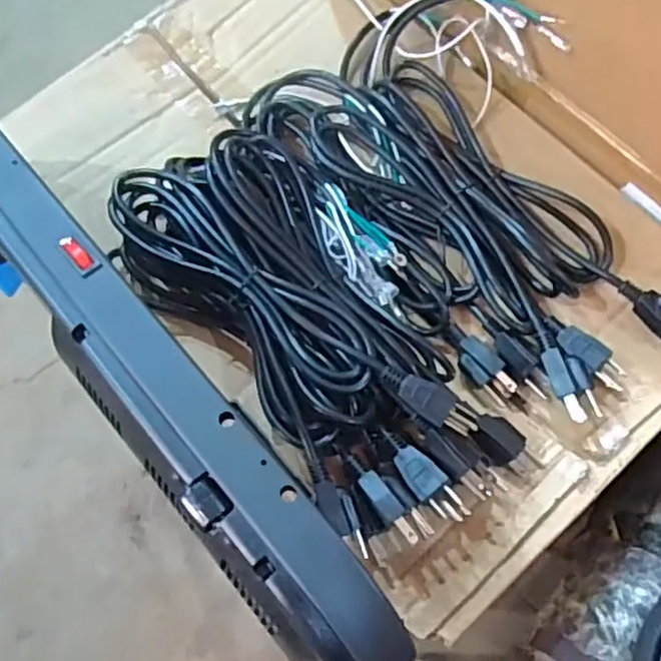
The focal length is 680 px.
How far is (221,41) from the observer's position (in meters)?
0.599

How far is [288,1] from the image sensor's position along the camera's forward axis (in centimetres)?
60.3

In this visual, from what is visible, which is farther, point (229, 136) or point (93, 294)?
point (229, 136)

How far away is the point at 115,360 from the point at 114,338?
0.012 meters

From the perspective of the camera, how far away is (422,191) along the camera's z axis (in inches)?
20.96

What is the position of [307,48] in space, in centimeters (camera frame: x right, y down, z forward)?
(-2.0, -24.5, 58.7)

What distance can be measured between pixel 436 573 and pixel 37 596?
3.940 feet

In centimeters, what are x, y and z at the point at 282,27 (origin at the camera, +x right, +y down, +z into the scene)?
(-4.2, -26.8, 59.8)

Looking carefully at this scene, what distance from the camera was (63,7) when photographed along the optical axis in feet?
5.778

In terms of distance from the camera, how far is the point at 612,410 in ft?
1.562

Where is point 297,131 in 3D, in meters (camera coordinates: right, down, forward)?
(-0.027, -0.166, 0.565)

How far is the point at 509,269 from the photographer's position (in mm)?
503

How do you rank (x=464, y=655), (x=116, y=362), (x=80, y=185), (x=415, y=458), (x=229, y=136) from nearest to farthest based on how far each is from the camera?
(x=116, y=362), (x=415, y=458), (x=229, y=136), (x=80, y=185), (x=464, y=655)

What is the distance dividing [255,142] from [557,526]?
344 millimetres

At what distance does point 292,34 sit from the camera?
1.953ft

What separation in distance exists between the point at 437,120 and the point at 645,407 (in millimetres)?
277

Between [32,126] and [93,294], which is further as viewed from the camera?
[32,126]

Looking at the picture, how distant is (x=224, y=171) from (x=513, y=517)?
12.39 inches

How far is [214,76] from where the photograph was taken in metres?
0.592

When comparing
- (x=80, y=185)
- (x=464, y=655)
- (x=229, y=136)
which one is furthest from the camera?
(x=464, y=655)

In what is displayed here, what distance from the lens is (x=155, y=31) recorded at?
0.596 m

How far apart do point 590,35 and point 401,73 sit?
0.156 metres

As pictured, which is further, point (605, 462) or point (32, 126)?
point (32, 126)
